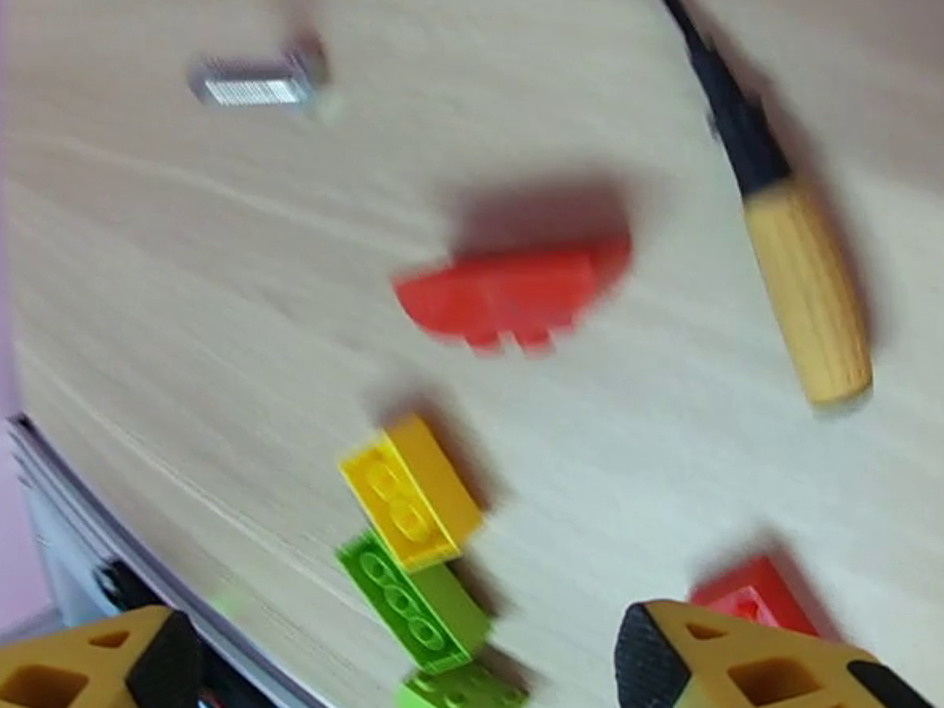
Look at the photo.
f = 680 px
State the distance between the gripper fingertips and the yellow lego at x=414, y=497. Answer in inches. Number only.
5.6
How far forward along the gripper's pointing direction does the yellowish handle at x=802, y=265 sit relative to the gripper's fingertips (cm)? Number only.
6.6
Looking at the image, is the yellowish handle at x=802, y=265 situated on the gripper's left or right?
right
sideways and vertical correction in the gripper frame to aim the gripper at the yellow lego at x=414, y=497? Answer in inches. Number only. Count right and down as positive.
0.1, 3.1
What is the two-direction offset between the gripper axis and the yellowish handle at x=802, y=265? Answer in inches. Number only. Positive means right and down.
3.6, -1.3
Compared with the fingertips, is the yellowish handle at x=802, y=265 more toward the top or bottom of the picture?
top
